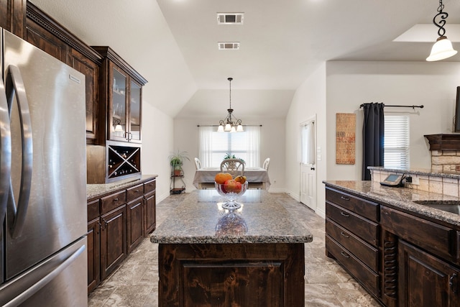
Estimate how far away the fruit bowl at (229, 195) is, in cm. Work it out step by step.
Endpoints: (215, 184), (247, 184)
Real size ≈ 19.2 cm
Size in pixels = 247 - 215 = 32 px
Focal length ≈ 220 px
Depth = focal length * real size / size in pixels = 220 * 19.2 / 32 = 132.0 cm
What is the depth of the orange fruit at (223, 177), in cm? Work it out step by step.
Endpoints: (214, 178), (232, 178)
Real size ≈ 10.6 cm
Size in pixels = 232 - 214 = 18 px
Depth = focal length * real size / size in pixels = 220 * 10.6 / 18 = 129.6 cm
